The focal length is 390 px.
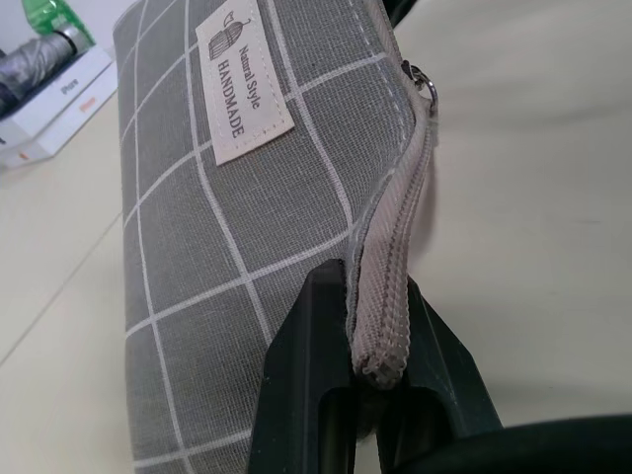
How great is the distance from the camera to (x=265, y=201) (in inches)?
4.42

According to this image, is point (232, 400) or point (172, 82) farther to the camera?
point (172, 82)

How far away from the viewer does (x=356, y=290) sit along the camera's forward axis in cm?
6.8

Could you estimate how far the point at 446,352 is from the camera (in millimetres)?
63

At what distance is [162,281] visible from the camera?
12.7 centimetres

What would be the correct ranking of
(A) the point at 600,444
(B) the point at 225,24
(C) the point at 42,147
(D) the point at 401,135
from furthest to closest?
(C) the point at 42,147 > (B) the point at 225,24 > (D) the point at 401,135 > (A) the point at 600,444

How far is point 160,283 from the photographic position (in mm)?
128

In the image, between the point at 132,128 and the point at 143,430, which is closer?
the point at 143,430

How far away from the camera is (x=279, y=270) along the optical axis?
0.10m

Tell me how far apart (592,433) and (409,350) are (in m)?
0.03

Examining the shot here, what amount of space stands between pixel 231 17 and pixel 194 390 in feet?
0.41

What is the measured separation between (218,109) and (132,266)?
0.221 feet

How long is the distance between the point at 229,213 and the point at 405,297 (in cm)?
6.7

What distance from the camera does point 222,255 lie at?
4.52 inches

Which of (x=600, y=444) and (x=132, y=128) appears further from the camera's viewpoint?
(x=132, y=128)

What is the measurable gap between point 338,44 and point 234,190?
2.02 inches

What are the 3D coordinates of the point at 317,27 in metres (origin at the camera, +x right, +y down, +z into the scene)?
(0.001, -0.062, 0.114)

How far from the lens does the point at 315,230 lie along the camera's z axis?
0.10m

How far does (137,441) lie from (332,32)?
0.14 meters

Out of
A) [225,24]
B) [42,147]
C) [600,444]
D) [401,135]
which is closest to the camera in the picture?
[600,444]

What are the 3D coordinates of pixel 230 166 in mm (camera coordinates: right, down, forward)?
(-26, -22, 120)

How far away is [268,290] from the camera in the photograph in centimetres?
10.5

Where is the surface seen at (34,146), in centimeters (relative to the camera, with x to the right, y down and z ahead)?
(-33.2, -10.9, 45.4)
